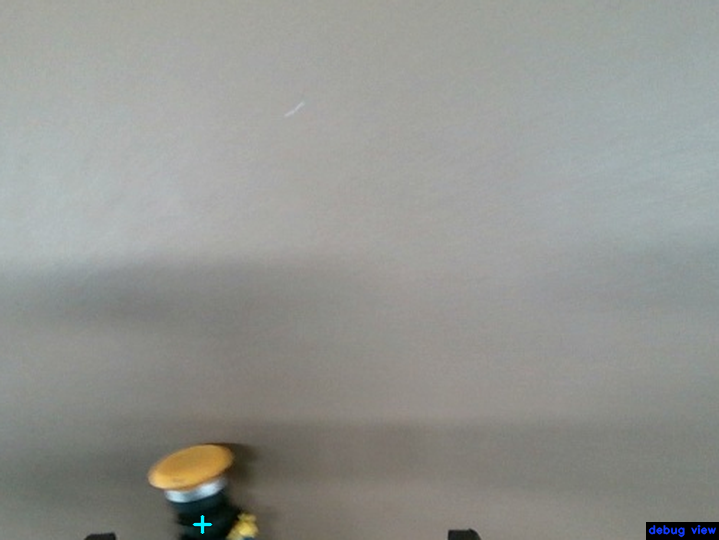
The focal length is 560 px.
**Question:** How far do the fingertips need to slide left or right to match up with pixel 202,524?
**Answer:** left 5.0 cm

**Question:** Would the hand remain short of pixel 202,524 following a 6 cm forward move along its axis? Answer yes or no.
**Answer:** yes

